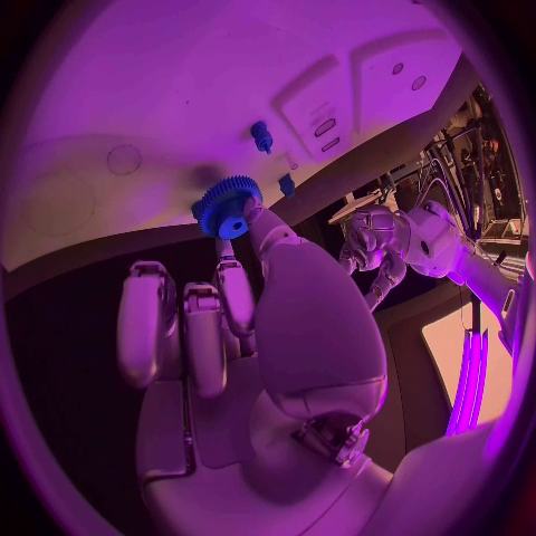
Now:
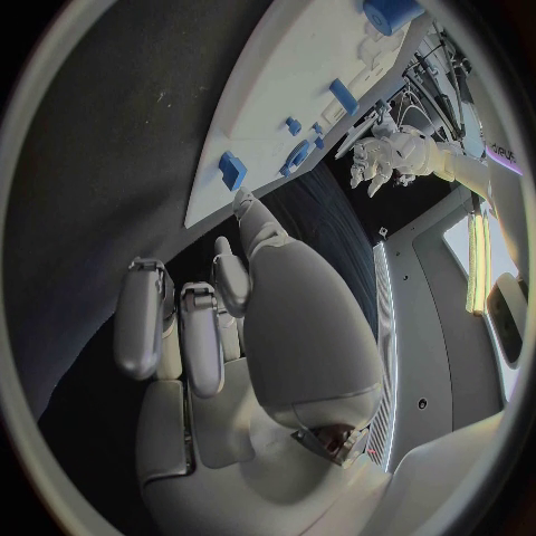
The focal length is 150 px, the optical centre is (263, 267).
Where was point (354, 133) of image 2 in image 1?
[354, 203]
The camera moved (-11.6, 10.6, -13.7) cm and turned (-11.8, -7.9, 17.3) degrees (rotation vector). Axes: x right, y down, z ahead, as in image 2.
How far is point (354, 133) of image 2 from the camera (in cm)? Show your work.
Match in image 1: (354, 203)
Lens distortion: too large to triangulate
Depth by eye ≈ 113.7 cm
